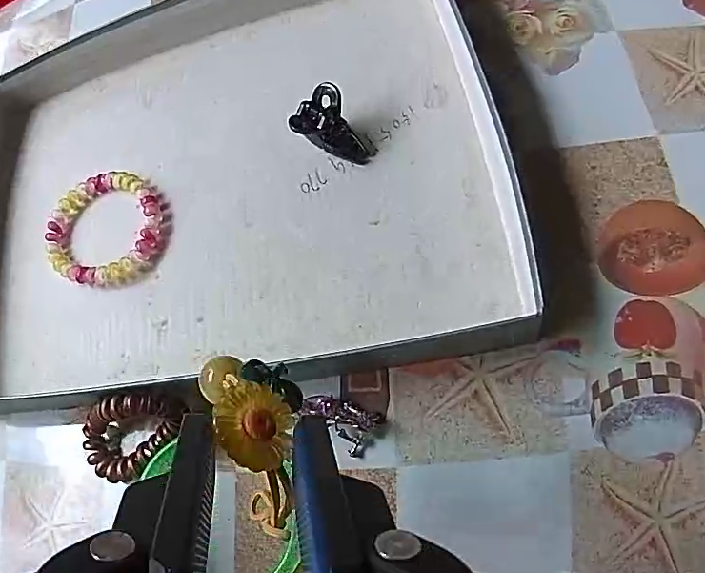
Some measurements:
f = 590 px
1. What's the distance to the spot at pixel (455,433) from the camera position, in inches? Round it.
The spot at pixel (455,433) sits about 9 in away.
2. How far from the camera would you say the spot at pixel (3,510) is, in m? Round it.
Roughly 0.25 m from the viewpoint.
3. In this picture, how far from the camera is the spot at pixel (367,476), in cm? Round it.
Roughly 22 cm from the viewpoint.
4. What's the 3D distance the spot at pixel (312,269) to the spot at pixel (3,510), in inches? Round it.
Close to 8 in.
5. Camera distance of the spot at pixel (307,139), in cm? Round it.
It's about 27 cm away.
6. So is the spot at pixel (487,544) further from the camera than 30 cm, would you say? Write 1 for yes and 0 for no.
0
